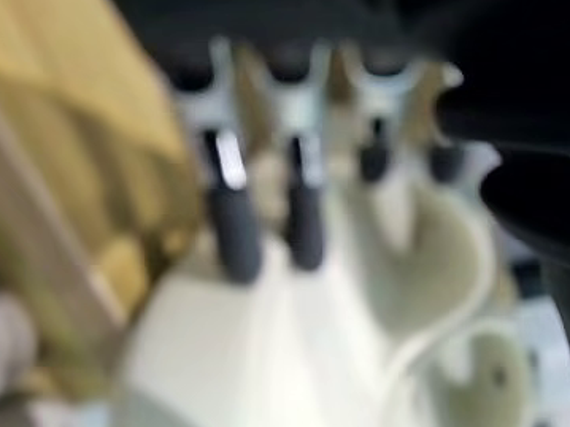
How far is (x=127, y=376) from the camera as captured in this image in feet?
0.45

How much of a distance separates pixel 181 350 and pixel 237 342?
0.050 ft

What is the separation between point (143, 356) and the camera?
5.51 inches

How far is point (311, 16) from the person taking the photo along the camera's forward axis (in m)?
0.08

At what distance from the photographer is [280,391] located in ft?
0.47

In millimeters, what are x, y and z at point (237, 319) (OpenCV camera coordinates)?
(-14, 32, 149)

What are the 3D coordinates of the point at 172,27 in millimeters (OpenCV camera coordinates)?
(-19, -31, 94)

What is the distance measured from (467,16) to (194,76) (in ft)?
0.21

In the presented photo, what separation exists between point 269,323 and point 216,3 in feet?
0.31

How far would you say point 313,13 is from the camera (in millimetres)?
81

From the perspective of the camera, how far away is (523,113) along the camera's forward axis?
0.07 meters

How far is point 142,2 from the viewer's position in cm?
9.1

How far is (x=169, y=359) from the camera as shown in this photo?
0.459 feet

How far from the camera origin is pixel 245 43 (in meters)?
0.09

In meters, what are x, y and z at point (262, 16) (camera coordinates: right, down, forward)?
(-0.003, -0.031, 0.085)
